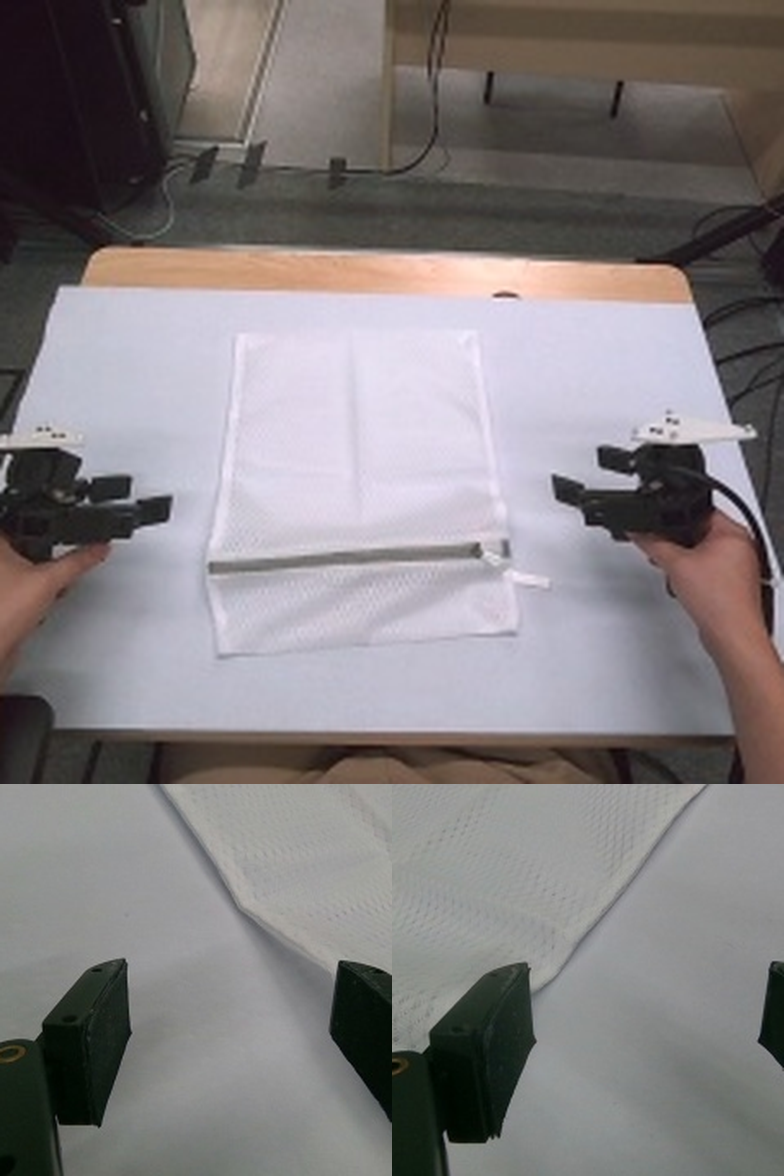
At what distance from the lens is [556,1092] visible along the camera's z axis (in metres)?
0.148

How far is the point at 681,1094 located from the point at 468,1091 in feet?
0.288

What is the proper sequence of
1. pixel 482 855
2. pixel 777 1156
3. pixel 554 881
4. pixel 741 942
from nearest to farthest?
pixel 777 1156 < pixel 741 942 < pixel 554 881 < pixel 482 855

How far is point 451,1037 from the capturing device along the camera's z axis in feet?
0.227

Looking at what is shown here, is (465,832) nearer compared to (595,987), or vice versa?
(595,987)

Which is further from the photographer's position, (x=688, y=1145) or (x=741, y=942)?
(x=741, y=942)

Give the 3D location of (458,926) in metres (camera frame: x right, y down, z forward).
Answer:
(-0.069, -0.029, 0.210)

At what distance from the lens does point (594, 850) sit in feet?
0.720

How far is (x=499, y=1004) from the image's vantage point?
80 millimetres

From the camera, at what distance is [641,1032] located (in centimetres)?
15.2

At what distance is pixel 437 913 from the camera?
21.8 centimetres

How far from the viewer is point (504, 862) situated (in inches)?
9.10

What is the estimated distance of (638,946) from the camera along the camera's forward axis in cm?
17.6

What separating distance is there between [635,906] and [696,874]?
0.038 meters

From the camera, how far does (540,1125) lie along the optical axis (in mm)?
143

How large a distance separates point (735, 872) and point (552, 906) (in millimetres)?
97

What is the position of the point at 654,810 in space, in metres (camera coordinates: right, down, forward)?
(0.041, -0.104, 0.225)

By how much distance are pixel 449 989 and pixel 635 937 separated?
0.302 ft

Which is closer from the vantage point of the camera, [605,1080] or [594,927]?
[605,1080]

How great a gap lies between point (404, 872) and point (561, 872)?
0.103m

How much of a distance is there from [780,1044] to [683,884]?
0.395 feet

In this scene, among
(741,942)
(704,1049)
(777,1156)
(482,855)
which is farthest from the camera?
(482,855)

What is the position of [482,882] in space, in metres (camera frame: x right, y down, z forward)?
(-0.061, -0.057, 0.224)
